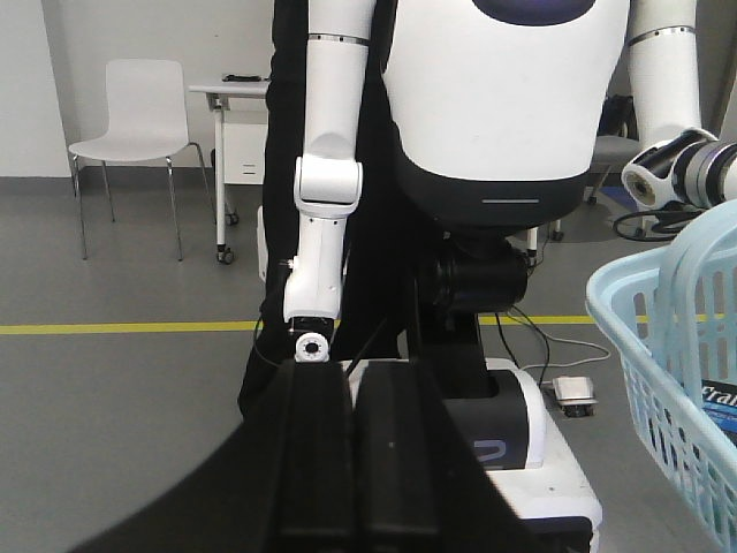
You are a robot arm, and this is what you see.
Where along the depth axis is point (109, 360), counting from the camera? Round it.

~181 centimeters

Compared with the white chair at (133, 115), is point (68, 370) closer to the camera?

yes

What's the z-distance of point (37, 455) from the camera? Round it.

~144 centimeters

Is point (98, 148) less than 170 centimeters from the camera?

no

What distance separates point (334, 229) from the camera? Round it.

~85 centimeters

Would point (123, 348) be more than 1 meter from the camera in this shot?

yes

